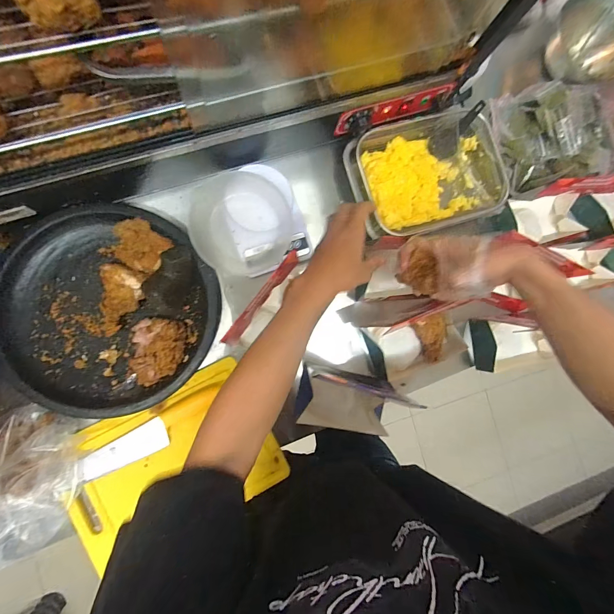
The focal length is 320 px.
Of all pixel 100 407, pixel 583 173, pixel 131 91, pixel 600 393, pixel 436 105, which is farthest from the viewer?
pixel 583 173

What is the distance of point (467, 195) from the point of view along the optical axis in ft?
2.247

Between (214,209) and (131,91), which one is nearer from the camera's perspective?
(131,91)

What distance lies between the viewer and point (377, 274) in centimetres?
60.2

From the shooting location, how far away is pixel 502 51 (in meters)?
0.782

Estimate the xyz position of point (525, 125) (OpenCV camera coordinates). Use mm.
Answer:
(464, -384, 668)

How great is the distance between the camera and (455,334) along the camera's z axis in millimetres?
643

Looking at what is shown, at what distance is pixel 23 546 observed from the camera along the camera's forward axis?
1.540 feet

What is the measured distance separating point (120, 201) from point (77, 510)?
0.525m

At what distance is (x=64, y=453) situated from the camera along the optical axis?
0.498 metres

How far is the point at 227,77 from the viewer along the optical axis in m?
0.421

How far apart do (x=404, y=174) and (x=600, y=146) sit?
48.5 centimetres

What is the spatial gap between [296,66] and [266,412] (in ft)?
1.966

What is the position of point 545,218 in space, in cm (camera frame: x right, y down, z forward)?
(54.6, -20.2, 72.0)

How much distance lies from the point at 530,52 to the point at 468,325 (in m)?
0.696

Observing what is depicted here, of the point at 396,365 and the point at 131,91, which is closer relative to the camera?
the point at 131,91

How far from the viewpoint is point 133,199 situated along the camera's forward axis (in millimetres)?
583

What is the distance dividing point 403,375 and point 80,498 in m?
0.604

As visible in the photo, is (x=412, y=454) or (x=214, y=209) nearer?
(x=214, y=209)

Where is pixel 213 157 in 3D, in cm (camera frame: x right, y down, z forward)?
(-18.1, -28.9, 60.8)

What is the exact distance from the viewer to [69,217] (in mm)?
530

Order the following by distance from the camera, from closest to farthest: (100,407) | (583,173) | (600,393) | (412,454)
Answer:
(600,393) < (100,407) < (583,173) < (412,454)

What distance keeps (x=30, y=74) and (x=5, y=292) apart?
0.322m
